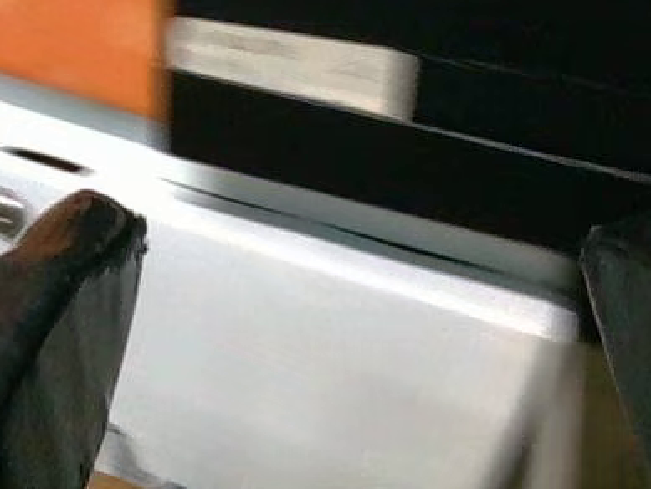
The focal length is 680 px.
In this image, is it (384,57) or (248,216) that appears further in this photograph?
(248,216)

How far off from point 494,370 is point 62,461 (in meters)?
0.176

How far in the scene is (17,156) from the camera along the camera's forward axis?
25.0 cm

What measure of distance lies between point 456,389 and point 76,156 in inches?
6.27

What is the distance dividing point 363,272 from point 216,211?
0.183 ft

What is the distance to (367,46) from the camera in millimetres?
176

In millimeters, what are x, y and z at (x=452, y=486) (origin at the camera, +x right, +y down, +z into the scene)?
(47, 89, 259)

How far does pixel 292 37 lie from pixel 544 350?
12.2 cm

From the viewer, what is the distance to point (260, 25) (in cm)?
18.4

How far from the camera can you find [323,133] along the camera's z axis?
0.196m

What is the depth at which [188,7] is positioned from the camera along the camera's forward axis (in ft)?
0.622

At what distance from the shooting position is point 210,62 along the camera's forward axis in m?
0.196

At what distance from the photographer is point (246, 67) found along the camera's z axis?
0.193 m

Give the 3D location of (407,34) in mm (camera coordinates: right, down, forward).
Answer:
(21, -53, 170)

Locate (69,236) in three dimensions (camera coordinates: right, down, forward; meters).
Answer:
(-0.030, -0.001, 0.079)

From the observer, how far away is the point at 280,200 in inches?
8.87

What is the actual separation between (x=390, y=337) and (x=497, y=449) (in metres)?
0.056

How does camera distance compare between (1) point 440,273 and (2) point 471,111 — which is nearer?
(2) point 471,111

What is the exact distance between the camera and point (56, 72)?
23.5cm

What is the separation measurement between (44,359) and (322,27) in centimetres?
13.6
